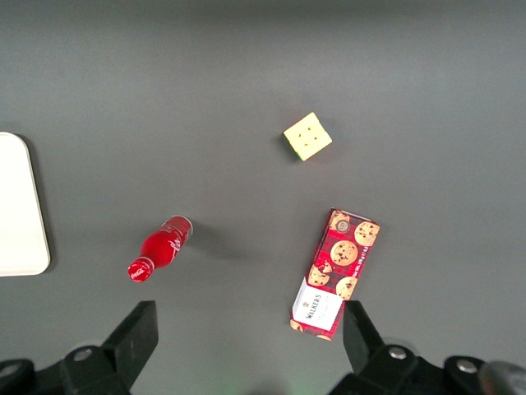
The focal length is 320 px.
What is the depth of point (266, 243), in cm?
60.2
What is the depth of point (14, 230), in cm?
59.1
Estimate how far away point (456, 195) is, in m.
0.58
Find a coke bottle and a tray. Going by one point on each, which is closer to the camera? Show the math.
Coke bottle: pixel (162, 248), depth: about 47.0 cm
Tray: pixel (18, 206), depth: about 58.3 cm
Compare the depths: 47.0 < 58.3
Closer to the camera: coke bottle
